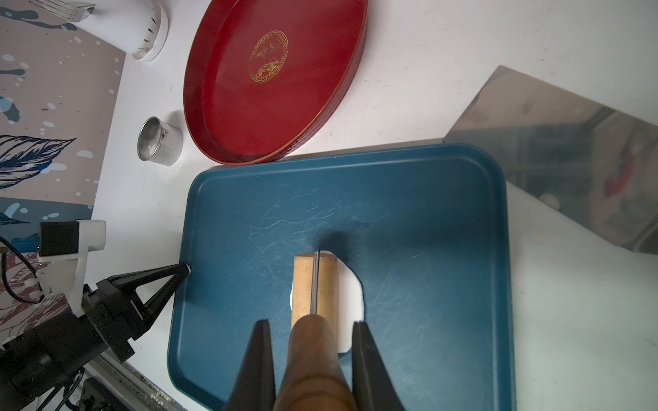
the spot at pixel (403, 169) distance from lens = 21 centimetres
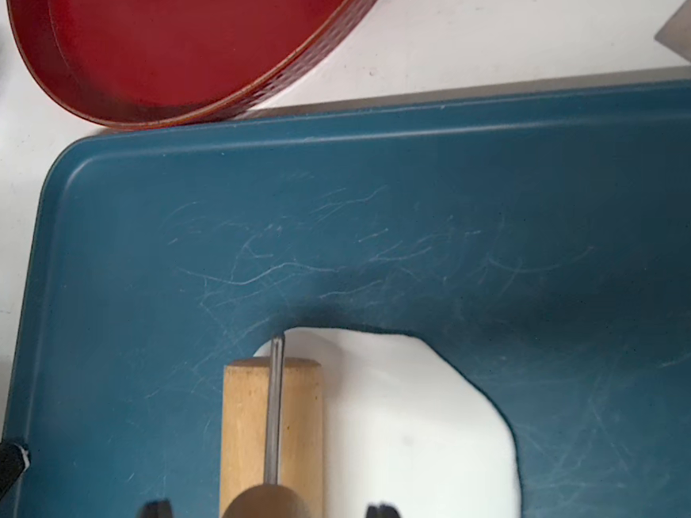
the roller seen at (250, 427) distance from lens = 19 centimetres
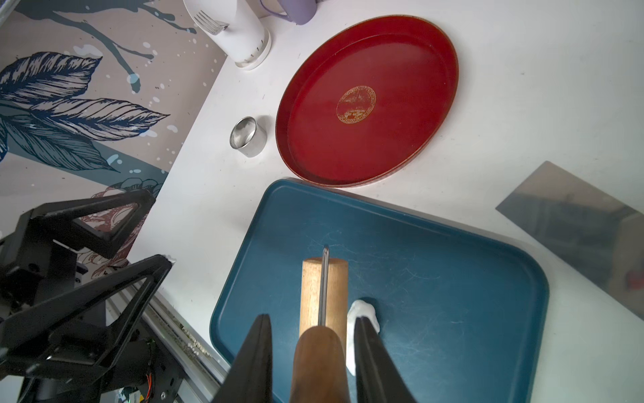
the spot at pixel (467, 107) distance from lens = 30 centimetres
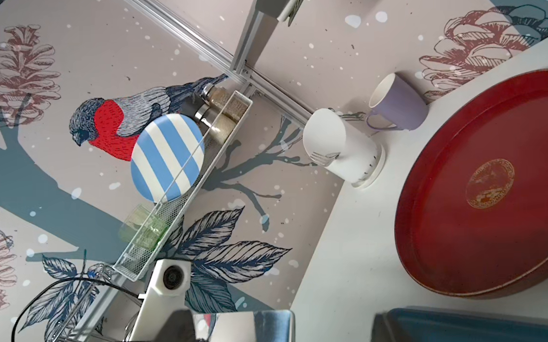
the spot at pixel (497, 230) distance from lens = 36 centimetres
